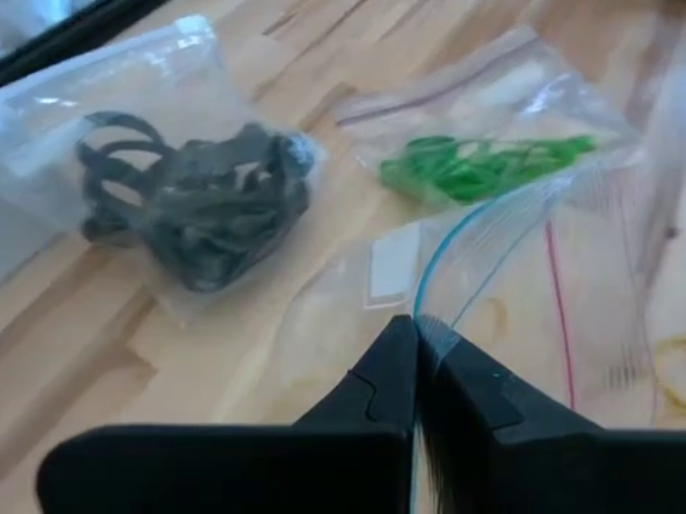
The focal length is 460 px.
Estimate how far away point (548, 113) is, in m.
0.348
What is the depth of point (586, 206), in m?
0.303
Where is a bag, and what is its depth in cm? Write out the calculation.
Location: (153, 169)
Endpoints: (62, 62), (249, 273)
Size in pixels = √((249 - 62)² + (273 - 62)²) = 282 px
Real size ≈ 14.9 cm
Depth = focal length · real size / size in pixels = 460 · 14.9 / 282 = 24.3 cm
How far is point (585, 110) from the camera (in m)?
0.351
